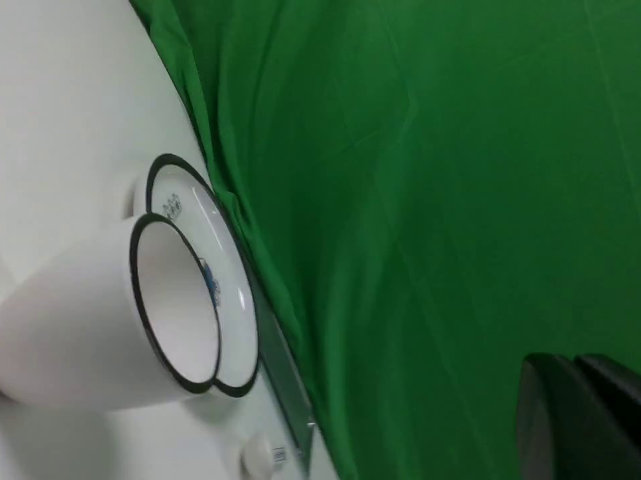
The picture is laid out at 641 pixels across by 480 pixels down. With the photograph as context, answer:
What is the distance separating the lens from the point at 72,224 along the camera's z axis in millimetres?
340

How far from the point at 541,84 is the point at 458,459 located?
0.458 metres

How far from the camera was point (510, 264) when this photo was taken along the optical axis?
26.32 inches

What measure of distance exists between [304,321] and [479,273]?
0.206 meters

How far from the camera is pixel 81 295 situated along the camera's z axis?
0.215 metres

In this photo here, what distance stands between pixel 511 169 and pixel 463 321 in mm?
183

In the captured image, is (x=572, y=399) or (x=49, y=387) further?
(x=49, y=387)

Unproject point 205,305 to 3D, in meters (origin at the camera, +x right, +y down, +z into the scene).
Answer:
(-0.053, 0.030, 0.278)

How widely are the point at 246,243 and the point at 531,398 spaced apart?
54.1 centimetres

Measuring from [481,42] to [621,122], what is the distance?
165 millimetres

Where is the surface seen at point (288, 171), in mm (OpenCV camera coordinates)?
(-33, -72, 638)

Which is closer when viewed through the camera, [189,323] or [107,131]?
[189,323]

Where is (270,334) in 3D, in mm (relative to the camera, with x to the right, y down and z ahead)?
(-53, 100, 639)

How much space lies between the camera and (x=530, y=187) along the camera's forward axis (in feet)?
2.105

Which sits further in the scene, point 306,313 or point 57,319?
point 306,313

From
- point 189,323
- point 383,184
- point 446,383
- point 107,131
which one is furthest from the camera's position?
point 446,383

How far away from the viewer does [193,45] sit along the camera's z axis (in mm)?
604

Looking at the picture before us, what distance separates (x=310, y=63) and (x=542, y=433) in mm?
549

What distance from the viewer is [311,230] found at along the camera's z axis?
2.155ft

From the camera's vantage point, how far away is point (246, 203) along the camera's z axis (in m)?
0.640

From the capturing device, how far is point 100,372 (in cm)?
21.7

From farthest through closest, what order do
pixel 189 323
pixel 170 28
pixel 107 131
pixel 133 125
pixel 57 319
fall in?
1. pixel 170 28
2. pixel 133 125
3. pixel 107 131
4. pixel 189 323
5. pixel 57 319

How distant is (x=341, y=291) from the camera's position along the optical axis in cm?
67.9
